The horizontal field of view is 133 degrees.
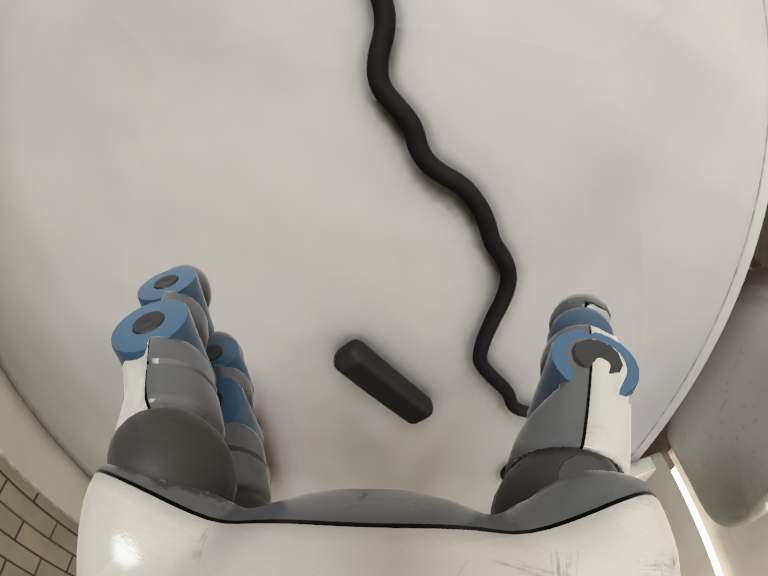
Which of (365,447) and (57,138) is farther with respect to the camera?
(365,447)

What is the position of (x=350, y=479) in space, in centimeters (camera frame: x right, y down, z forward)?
(-4.2, 23.8, 36.3)

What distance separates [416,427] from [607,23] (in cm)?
37.0

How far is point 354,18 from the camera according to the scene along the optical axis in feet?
0.465

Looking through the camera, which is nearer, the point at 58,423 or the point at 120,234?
the point at 120,234

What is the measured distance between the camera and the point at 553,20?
134mm

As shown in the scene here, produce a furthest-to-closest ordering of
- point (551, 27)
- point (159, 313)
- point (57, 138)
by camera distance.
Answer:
point (57, 138) → point (551, 27) → point (159, 313)

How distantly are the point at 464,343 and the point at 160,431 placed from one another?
0.232 meters

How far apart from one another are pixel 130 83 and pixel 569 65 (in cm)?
29.0

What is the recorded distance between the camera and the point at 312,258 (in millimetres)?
217

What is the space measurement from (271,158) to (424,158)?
0.092 meters

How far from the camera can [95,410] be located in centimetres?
34.1

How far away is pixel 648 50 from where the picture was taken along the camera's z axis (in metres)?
0.131

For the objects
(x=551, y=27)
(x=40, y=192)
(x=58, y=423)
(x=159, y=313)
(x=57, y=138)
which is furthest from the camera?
(x=58, y=423)

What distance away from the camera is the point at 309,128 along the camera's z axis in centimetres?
17.5

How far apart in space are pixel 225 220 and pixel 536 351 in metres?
0.261

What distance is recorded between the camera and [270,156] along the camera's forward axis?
0.183 meters

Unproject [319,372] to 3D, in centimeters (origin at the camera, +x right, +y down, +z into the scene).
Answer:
(-5.4, 7.1, 26.8)

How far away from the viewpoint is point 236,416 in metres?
0.082

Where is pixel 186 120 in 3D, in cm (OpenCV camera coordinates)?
(-12.8, -10.8, 16.8)

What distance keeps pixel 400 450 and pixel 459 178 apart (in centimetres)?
28.0

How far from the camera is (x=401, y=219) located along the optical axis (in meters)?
0.203
